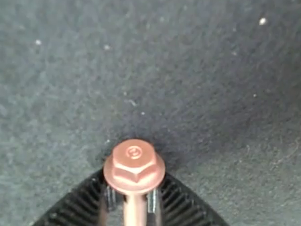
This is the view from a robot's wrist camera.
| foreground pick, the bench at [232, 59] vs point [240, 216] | The bench at [232, 59]. |
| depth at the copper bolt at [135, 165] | 107 mm. |
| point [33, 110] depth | 110 mm. |
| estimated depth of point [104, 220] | 107 mm. |
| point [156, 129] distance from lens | 125 mm. |
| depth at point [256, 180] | 157 mm. |
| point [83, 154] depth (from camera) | 126 mm. |
